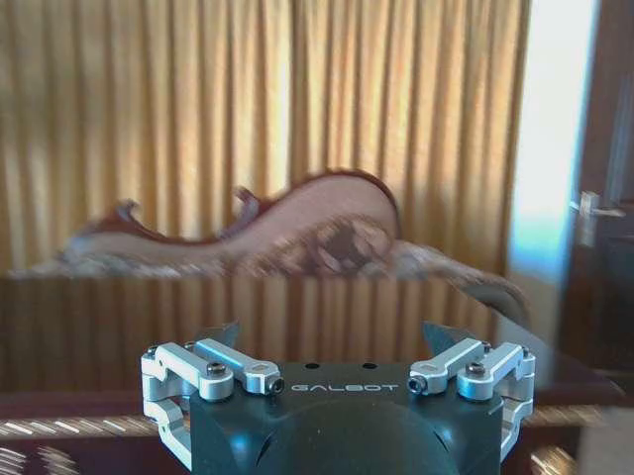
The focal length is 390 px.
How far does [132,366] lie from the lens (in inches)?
16.44

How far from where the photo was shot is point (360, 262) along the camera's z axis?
1.704 meters

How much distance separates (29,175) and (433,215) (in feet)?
8.378

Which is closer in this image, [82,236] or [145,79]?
[82,236]

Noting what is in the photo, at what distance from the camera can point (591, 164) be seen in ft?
5.506

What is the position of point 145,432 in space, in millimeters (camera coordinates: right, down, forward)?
(-162, 185, 369)

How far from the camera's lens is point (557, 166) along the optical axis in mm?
1857

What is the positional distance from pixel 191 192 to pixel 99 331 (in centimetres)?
201.0

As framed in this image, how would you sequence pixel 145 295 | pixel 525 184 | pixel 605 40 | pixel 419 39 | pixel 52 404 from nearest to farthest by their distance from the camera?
pixel 52 404 → pixel 145 295 → pixel 605 40 → pixel 525 184 → pixel 419 39

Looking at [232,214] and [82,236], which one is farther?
[232,214]

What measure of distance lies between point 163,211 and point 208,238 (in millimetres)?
662

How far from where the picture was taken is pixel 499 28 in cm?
247.8

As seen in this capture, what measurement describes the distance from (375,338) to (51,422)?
1.194 feet

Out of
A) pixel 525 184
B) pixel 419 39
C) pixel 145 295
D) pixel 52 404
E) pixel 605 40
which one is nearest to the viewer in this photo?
pixel 52 404

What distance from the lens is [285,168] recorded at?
239.3 cm

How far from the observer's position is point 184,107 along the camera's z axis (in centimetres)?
234.3

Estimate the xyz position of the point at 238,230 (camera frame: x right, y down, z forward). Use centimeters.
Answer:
(-37.8, -5.2, 195.5)

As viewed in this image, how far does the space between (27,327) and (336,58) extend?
7.682 ft

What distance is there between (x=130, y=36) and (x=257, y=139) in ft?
3.082

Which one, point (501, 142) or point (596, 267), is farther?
point (501, 142)

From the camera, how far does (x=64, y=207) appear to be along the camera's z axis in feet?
7.786

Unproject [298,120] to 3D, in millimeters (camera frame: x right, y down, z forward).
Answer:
(-92, -753, 2422)

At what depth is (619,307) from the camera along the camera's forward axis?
5.695 feet
